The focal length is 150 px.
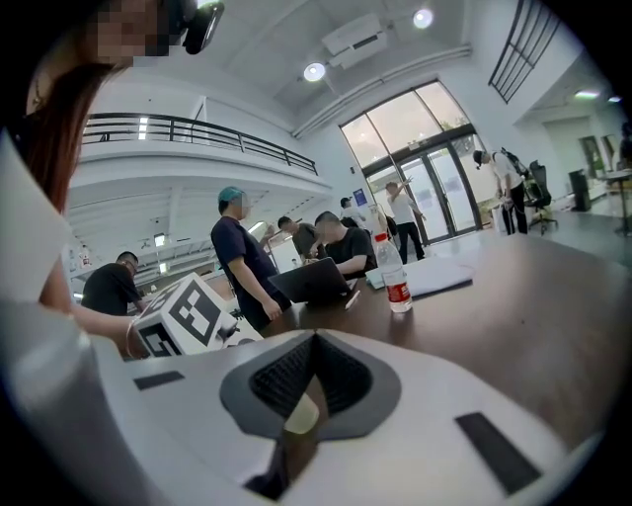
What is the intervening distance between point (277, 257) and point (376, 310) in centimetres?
540.2

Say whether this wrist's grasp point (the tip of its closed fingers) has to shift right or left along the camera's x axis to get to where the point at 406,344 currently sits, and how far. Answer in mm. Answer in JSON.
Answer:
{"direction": "right", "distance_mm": 191}

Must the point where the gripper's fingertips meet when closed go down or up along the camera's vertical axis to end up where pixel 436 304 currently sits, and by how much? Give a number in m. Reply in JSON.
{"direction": "down", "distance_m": 0.074}

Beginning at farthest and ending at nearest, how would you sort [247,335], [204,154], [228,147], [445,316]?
[228,147] → [204,154] → [445,316] → [247,335]

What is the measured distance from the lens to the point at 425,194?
10.545ft

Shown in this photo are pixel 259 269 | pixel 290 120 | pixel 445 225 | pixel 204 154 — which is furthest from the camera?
pixel 290 120

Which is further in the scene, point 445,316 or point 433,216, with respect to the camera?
point 433,216

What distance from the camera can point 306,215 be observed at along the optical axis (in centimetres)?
483.2

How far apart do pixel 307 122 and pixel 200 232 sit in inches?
167.98

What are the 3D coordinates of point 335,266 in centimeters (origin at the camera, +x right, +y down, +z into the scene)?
(6.2, 3.5, 52.7)

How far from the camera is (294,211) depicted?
495.2 centimetres

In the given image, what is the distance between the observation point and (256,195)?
3063 mm

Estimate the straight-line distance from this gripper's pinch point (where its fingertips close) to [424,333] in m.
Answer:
0.30

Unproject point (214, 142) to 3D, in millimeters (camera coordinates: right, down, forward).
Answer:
(-1827, -2020, 1947)

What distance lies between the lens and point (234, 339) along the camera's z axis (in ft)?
0.57

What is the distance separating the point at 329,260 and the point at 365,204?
3.82 meters

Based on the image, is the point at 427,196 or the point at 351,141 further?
the point at 351,141

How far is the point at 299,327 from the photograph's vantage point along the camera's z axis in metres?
0.51

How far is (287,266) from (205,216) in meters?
3.25

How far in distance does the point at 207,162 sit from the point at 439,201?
4.83 m

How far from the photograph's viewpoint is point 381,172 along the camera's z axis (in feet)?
11.84

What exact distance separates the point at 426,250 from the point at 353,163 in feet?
9.92

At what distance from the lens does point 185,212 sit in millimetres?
2207

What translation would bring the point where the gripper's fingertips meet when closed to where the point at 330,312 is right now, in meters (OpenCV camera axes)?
(0.054, 0.161, 0.438)

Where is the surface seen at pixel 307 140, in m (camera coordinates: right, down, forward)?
(-0.330, -3.749, 4.112)

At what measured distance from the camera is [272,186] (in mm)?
2504

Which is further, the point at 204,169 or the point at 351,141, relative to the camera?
the point at 351,141
